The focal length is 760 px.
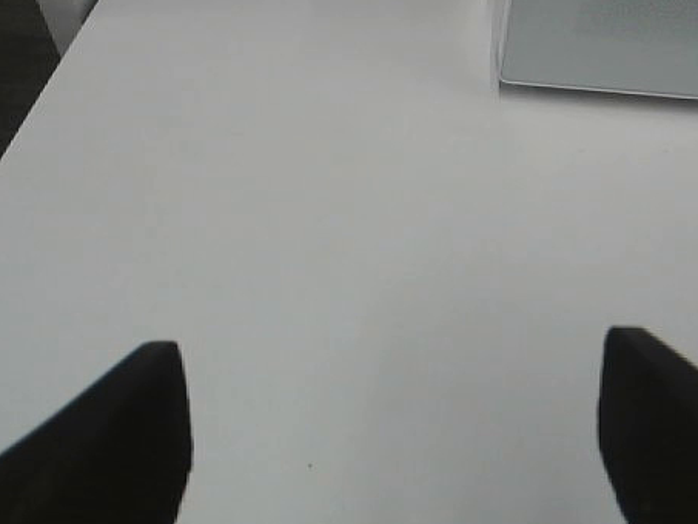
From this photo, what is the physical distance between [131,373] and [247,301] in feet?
1.083

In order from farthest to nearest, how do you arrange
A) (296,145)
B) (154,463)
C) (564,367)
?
(296,145)
(564,367)
(154,463)

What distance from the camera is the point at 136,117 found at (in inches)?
20.96

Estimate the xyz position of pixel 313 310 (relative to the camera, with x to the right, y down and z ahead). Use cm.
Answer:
(-2.0, 2.7, 43.0)

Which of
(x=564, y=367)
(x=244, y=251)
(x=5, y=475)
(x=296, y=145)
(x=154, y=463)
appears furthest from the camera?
(x=296, y=145)

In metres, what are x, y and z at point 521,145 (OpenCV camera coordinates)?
(0.116, -0.078, 0.500)

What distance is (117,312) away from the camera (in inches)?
17.17

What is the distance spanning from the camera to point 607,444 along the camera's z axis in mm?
118

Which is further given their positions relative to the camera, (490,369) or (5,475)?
(490,369)

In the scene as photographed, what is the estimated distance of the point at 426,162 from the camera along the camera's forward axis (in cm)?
49.4

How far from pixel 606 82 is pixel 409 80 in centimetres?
13.9

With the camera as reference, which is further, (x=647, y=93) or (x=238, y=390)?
(x=647, y=93)

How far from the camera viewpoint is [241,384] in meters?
0.405

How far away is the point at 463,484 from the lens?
36.8cm

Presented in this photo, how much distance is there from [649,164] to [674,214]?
0.044 m

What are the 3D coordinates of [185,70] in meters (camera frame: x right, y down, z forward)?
(-0.120, -0.141, 0.561)

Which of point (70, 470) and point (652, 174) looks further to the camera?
point (652, 174)

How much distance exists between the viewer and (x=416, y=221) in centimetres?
46.5

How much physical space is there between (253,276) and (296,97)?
15.6 centimetres

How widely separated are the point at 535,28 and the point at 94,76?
31.7 cm

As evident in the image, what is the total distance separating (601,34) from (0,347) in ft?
1.294

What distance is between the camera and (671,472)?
0.096 metres

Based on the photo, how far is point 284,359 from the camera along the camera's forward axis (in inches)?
16.23
